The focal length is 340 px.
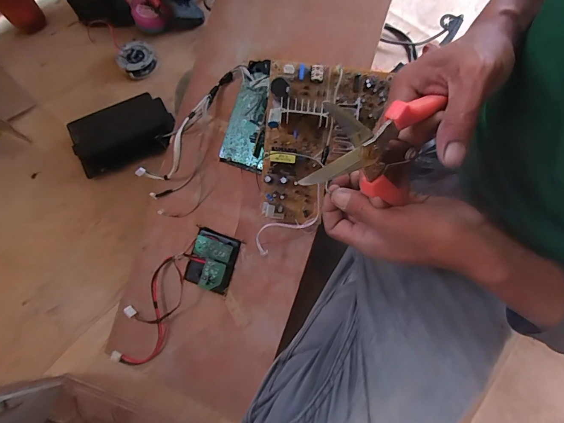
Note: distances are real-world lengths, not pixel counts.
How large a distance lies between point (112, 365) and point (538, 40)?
651 millimetres

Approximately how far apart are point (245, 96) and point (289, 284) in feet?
0.856

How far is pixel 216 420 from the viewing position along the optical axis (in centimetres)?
49.4

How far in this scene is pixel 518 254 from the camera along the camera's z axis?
0.275 meters

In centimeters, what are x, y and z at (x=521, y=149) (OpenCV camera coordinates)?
(23.5, -6.1, 31.8)

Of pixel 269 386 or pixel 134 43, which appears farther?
pixel 134 43

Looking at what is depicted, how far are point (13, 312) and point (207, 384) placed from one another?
0.333 m

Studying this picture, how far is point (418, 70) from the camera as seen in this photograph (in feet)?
0.836

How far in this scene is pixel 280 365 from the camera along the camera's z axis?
361 mm

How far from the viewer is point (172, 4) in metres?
0.669

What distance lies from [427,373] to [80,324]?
19.89 inches

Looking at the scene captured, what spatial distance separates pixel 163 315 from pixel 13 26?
0.656m

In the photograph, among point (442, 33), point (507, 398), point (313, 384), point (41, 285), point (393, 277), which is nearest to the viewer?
point (313, 384)

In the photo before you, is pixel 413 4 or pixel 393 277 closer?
pixel 393 277

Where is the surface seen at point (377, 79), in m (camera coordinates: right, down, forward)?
(0.118, -0.161, 0.407)

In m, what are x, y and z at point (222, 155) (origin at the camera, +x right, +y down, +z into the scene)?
(-0.082, -0.077, 0.477)

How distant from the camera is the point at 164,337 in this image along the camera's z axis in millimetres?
501

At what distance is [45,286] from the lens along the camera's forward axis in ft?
1.850

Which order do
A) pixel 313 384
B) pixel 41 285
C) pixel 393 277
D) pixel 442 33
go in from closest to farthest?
pixel 313 384 → pixel 393 277 → pixel 41 285 → pixel 442 33

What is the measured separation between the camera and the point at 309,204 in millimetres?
429

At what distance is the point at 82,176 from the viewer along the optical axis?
621mm

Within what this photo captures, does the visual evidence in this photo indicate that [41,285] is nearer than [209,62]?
No

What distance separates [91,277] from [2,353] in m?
0.157
